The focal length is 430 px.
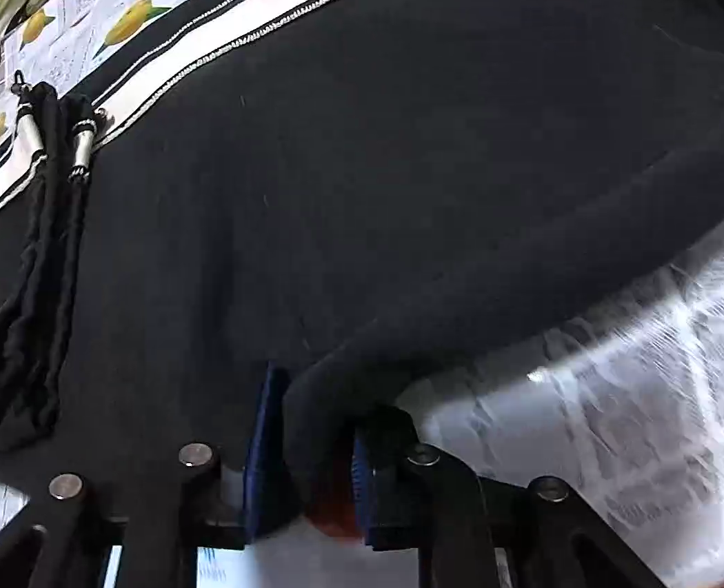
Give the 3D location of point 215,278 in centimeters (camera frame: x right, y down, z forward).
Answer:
(-5.2, -0.5, 14.5)

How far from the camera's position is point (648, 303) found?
0.12 meters

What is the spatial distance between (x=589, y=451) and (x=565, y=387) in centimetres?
2.2

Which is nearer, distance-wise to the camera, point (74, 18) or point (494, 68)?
point (494, 68)

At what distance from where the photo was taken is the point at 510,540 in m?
0.07

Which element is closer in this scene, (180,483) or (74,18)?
(180,483)

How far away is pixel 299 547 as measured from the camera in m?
0.12

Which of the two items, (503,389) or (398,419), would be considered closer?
(398,419)

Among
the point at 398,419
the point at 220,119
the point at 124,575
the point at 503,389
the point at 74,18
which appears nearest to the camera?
the point at 124,575

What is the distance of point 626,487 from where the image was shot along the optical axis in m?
0.10

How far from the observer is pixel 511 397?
0.12 metres

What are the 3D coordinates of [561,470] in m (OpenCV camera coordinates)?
(0.062, 0.053, 0.111)

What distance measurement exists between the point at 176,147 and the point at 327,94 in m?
0.07

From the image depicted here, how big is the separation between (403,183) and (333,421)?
0.259 feet

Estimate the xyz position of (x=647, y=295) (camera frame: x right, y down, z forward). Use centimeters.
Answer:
(9.5, 0.2, 11.7)

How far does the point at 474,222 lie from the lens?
0.417ft

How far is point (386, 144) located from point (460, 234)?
4.4 centimetres

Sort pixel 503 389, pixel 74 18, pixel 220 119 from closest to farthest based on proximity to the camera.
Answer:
1. pixel 503 389
2. pixel 220 119
3. pixel 74 18

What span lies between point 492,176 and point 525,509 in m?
0.10

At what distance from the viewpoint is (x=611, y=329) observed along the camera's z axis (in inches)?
4.67

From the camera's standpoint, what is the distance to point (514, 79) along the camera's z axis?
0.14m

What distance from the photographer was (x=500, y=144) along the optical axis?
13.2 cm

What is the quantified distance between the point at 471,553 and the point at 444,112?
135 mm
